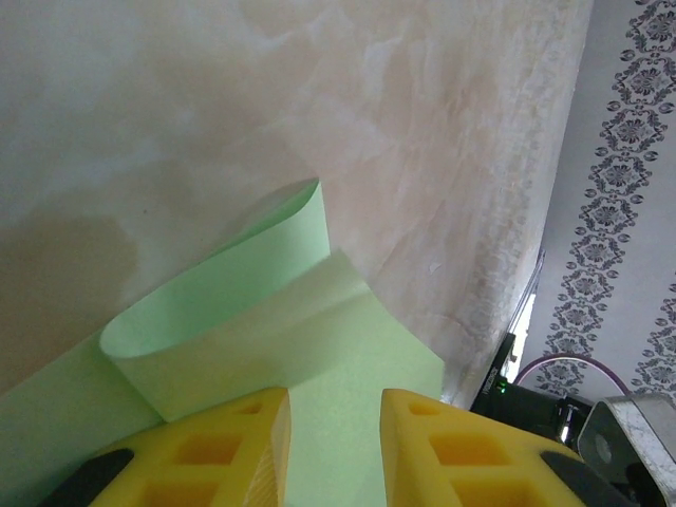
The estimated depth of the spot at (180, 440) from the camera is 6.9 centimetres.
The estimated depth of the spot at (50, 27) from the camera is 4.6 centimetres.
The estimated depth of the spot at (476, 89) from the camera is 17.8 centimetres.
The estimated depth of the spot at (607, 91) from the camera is 53.1 centimetres.
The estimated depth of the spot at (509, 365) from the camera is 52.3 centimetres.
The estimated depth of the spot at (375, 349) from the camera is 12.8 centimetres.
